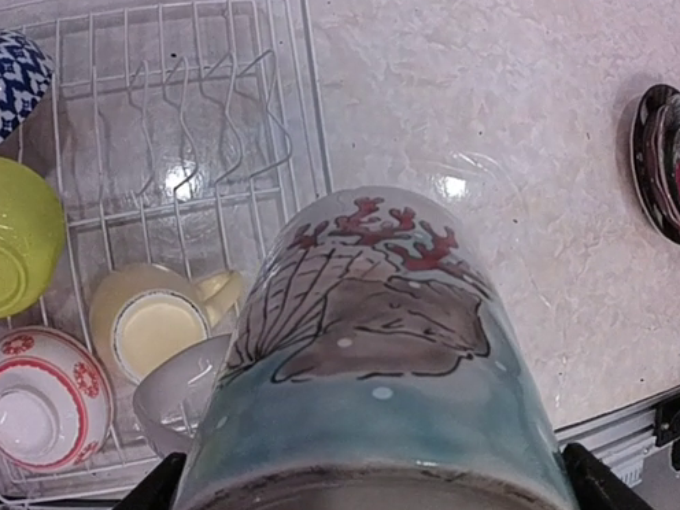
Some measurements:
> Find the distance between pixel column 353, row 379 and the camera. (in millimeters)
Around 74 mm.
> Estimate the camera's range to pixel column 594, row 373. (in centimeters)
The depth is 51.6 cm.
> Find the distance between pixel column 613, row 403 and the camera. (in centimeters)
Close to 52.9 cm.
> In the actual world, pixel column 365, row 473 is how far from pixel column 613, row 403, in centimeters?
Close to 60.2 cm.
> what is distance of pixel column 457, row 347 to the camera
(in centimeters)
8.3 cm, roughly.
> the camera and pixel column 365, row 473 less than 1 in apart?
No.
